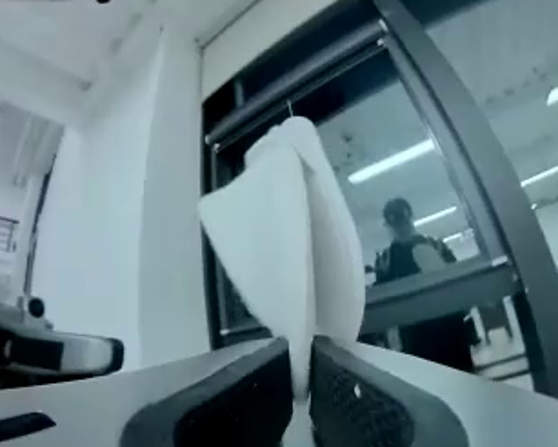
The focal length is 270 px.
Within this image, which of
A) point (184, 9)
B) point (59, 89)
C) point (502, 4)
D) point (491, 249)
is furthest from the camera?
point (59, 89)

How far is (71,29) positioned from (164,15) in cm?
76.4

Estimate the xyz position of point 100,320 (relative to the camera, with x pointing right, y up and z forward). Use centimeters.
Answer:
(-65.2, -36.0, 90.1)

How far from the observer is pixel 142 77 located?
1.269 m

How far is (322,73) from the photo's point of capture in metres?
0.909

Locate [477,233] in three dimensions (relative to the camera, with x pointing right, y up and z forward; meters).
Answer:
(0.442, -0.027, 0.532)

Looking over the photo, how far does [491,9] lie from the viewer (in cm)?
81.4

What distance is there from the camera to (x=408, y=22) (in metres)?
0.691

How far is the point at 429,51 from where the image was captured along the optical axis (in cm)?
63.0

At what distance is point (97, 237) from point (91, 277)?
0.562ft

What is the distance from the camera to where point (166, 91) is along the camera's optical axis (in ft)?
3.700

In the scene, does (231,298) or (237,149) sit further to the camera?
(237,149)

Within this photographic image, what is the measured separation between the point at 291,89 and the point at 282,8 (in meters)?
0.491

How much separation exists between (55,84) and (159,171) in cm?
169.1

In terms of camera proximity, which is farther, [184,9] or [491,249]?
[184,9]

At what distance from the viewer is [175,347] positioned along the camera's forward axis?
2.622 ft

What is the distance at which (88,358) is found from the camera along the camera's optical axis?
155 millimetres

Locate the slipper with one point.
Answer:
[289,235]
